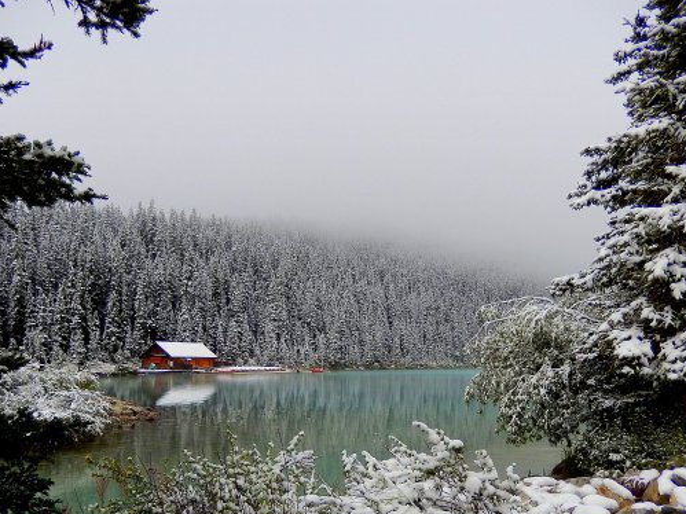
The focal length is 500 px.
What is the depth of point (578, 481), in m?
6.87
